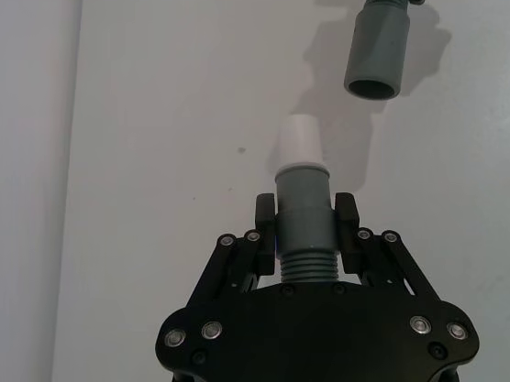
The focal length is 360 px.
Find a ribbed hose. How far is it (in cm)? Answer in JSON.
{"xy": [308, 267], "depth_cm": 13.0}
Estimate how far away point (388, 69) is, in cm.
14.8
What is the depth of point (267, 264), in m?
0.14
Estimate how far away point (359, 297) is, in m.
0.10
